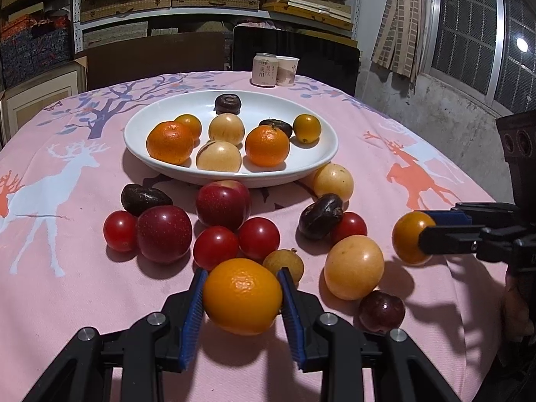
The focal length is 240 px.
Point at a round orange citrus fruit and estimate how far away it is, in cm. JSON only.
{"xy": [242, 296], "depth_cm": 9.3}
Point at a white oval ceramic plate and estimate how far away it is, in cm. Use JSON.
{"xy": [138, 136], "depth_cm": 24.8}
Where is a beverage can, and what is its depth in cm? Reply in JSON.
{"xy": [264, 69], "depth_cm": 51.7}
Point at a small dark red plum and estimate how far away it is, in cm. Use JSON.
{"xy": [382, 311], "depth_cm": 11.2}
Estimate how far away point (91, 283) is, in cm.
13.3
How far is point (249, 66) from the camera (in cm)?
120.4
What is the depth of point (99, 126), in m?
0.321
